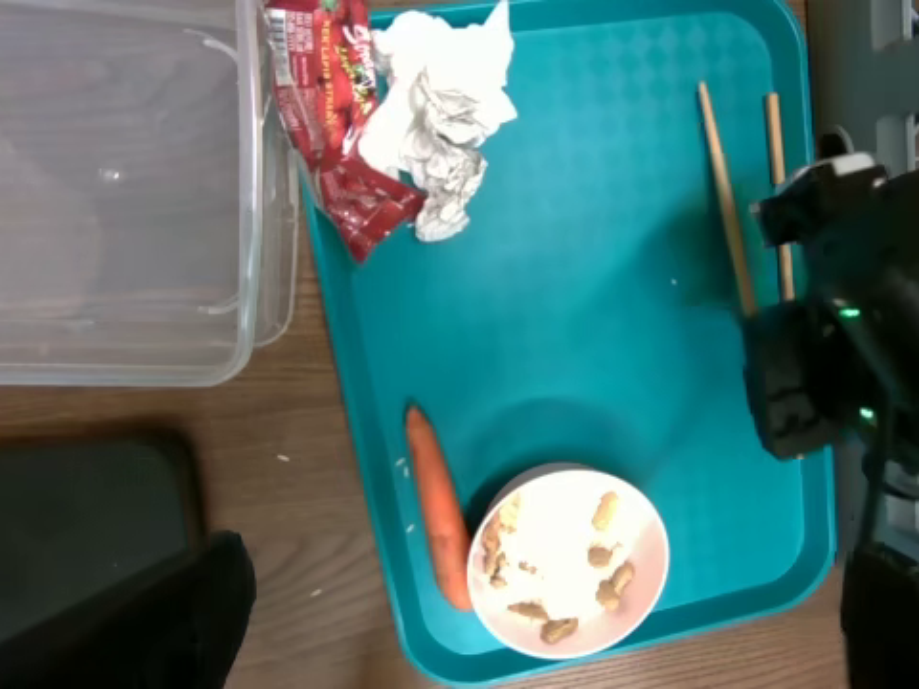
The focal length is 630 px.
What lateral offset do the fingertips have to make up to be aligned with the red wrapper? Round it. 4 in left.
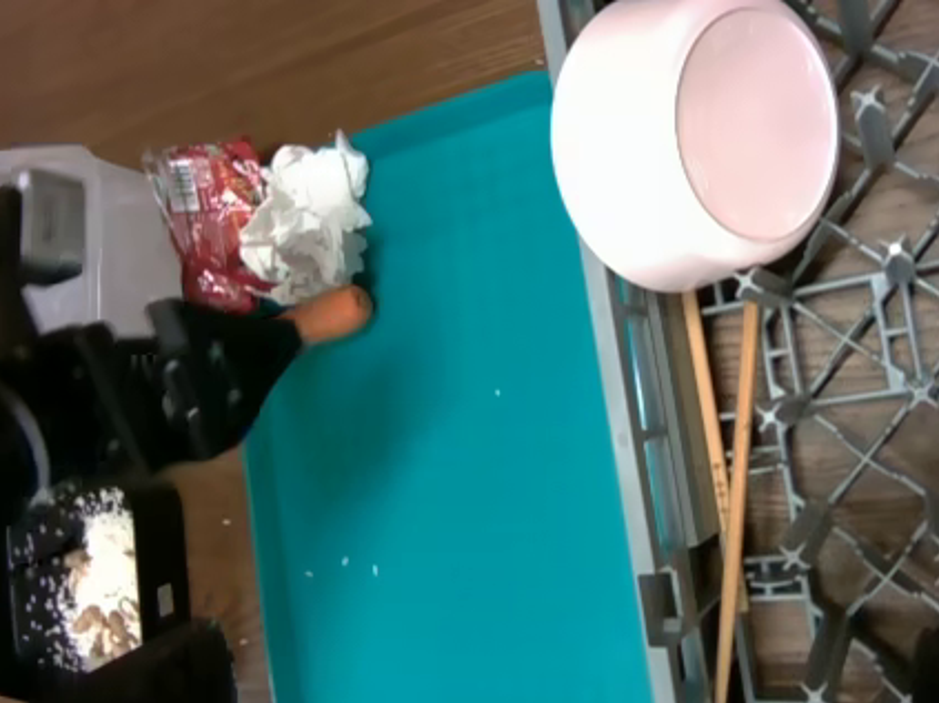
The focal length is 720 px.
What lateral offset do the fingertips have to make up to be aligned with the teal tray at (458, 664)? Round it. 3 in left.
